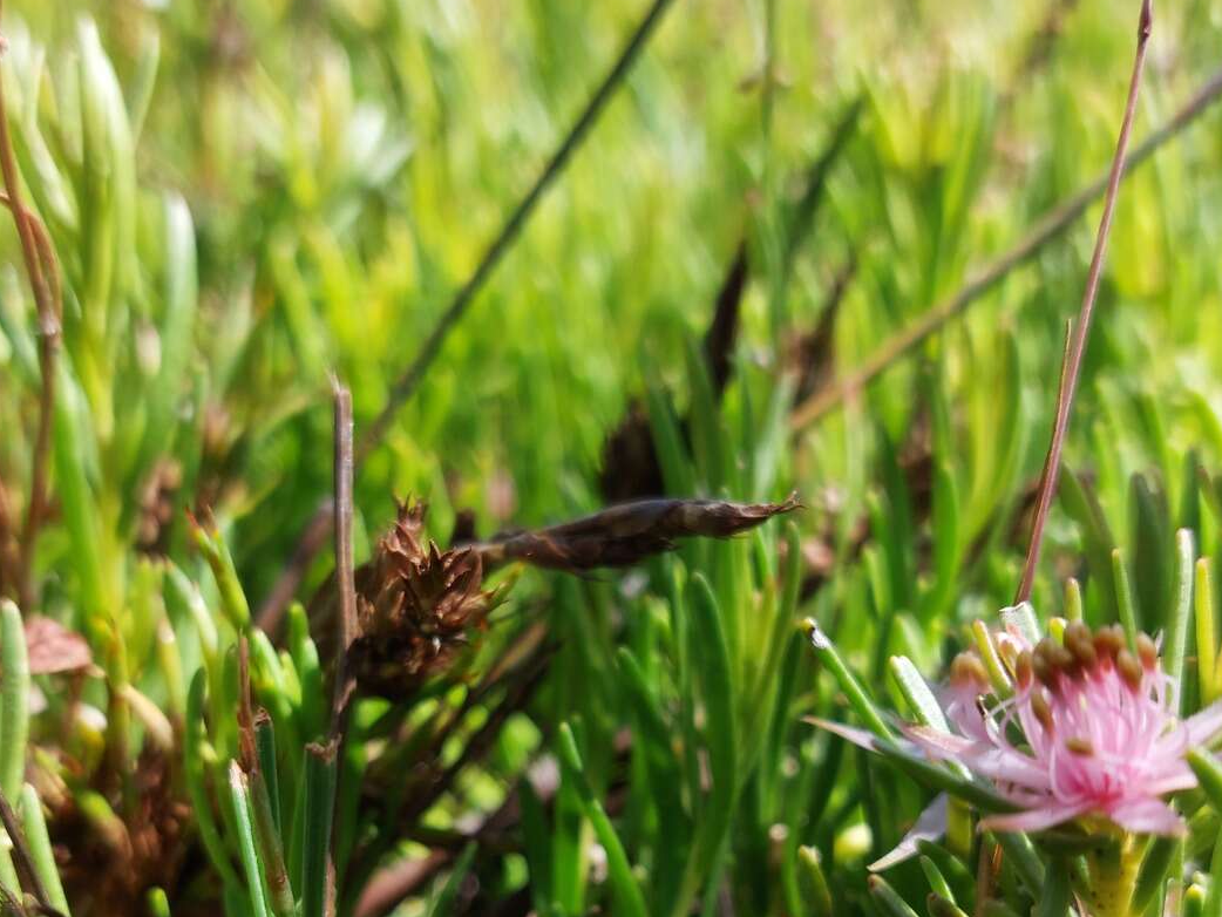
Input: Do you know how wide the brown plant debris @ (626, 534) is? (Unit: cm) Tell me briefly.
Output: The span of the brown plant debris @ (626, 534) from edge to edge is 0.5 cm.
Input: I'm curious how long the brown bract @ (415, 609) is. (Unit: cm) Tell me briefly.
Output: Tip to tip, the brown bract @ (415, 609) measures about 1.5 cm.
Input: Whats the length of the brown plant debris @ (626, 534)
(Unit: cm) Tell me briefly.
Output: From one end to the other, the brown plant debris @ (626, 534) is roughly 2.6 cm.
